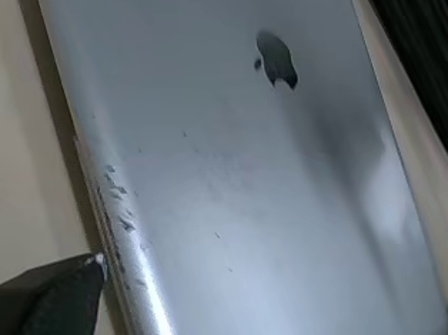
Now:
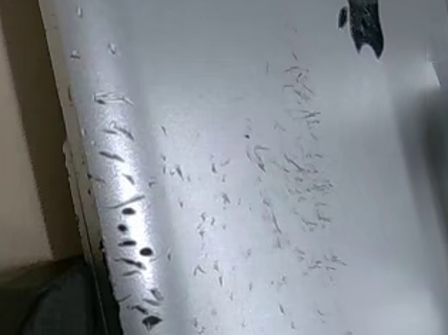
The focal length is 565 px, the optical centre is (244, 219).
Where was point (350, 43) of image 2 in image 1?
[265, 79]
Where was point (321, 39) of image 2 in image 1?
[240, 83]
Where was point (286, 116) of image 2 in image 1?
[215, 126]
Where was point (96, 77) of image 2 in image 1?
[97, 109]
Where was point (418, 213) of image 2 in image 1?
[350, 194]
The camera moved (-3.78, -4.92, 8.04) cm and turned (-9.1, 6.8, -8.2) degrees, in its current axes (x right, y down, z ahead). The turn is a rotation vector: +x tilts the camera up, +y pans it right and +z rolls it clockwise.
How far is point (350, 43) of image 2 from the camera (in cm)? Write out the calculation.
Match in image 1: (265, 79)
Lens distortion: small
With the camera's turn undone = (265, 79) rotated by (9.1, -6.8, 8.2) degrees = (225, -21)
Parallax in x = 225 - 350 = -125 px
Pixels from centre = 225 - 244 = -19 px
Depth = (focal length * move right - pixels from centre * move ahead) / parallax = (565 * (-3.78) - (-19) * 8.04) / (-125) = (-2135.7 - (-152.76)) / (-125) = -1982.94 / (-125) = 15.9 cm
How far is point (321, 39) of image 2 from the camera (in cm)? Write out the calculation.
Match in image 1: (240, 83)
Lens distortion: small
With the camera's turn undone = (240, 83) rotated by (9.1, -6.8, 8.2) degrees = (198, -22)
Parallax in x = 198 - 321 = -123 px
Pixels from centre = 198 - 244 = -46 px
Depth = (focal length * move right - pixels from centre * move ahead) / parallax = (565 * (-3.78) - (-46) * 8.04) / (-123) = (-2135.7 - (-369.84)) / (-123) = -1765.86 / (-123) = 14.4 cm
